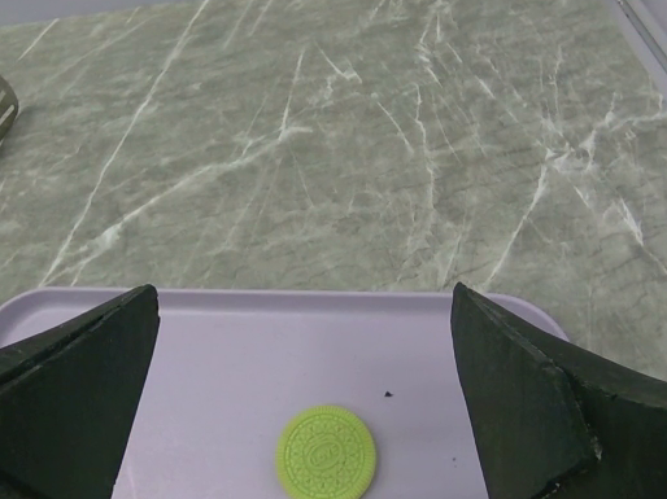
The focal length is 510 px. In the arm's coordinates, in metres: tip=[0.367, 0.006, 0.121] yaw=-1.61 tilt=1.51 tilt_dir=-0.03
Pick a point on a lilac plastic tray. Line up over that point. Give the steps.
Lilac plastic tray: pixel (244, 359)
Going straight down, the gripper lands at: (339, 412)
Gap right in the picture ≈ -0.049 m
Gap up in the picture ≈ 0.030 m
Picture right, in the arm's axes = (cos(yaw), sin(yaw)) = (cos(-1.61), sin(-1.61)) = (-0.039, -0.999)
Picture up, in the arm's axes = (-sin(yaw), cos(yaw)) = (0.999, -0.039)
Move = gap right * picture right + gap up * picture up = -0.049 * (-0.039, -0.999) + 0.030 * (0.999, -0.039) = (0.032, 0.048) m
Goal = tip + move = (0.367, 0.006) + (0.032, 0.048) = (0.399, 0.054) m
Distance to move = sqrt(0.032^2 + 0.048^2) = 0.058 m
Already lined up (within 0.02 m)? 0.058 >= 0.02, so no
